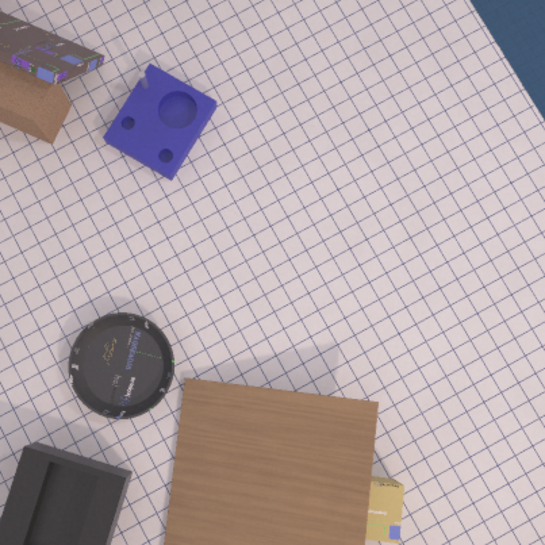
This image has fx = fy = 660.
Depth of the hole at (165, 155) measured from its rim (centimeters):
0.9 cm
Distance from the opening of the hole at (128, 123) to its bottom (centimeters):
0.8 cm
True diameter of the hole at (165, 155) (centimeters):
1.3 cm
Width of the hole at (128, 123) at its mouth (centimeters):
1.2 cm
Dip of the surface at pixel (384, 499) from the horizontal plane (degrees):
0 deg
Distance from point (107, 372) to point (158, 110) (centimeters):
24.4 cm
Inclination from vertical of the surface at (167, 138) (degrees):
90 deg
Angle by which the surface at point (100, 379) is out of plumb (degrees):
90 deg
